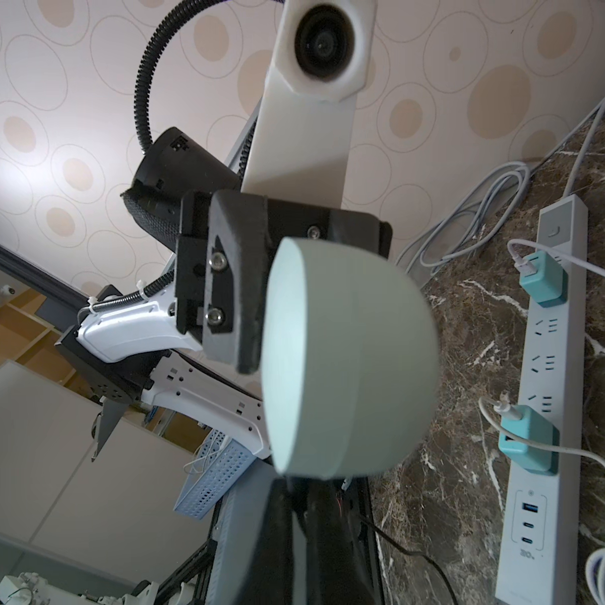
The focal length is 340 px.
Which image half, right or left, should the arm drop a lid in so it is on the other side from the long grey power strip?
left

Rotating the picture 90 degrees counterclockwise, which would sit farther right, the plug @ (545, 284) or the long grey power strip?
the long grey power strip

